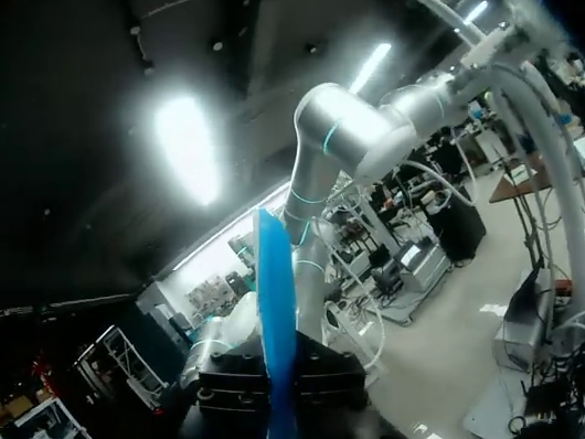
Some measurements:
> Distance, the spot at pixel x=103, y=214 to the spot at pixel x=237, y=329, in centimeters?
258.1 centimeters
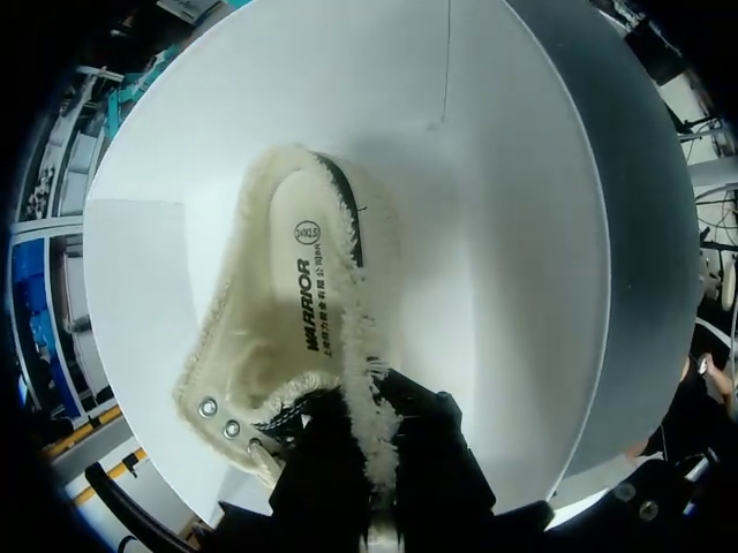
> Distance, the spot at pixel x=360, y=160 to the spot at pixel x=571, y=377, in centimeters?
26.1 centimeters
